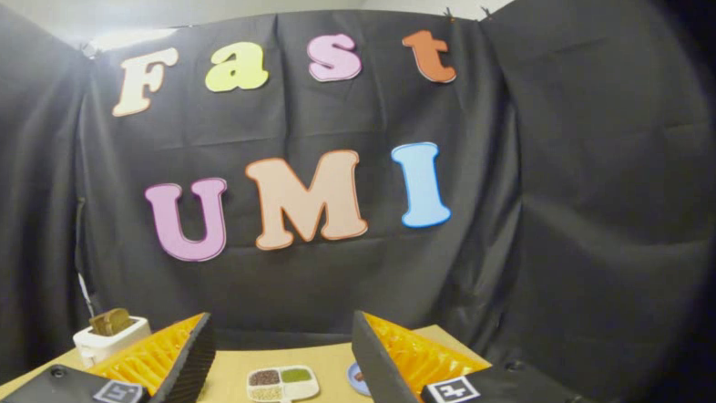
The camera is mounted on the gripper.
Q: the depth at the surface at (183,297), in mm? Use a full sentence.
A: The distance from the camera to the surface at (183,297) is 826 mm.
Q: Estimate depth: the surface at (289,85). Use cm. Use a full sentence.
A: Measured from the camera, the surface at (289,85) is 95 cm away.
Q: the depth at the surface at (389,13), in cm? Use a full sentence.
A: The surface at (389,13) lies at roughly 106 cm from the camera.
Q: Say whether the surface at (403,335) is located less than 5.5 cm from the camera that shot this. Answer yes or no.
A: No
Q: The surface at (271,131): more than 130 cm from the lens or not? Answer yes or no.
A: No
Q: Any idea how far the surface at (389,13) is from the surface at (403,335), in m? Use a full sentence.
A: The distance of the surface at (389,13) from the surface at (403,335) is about 1.39 m.
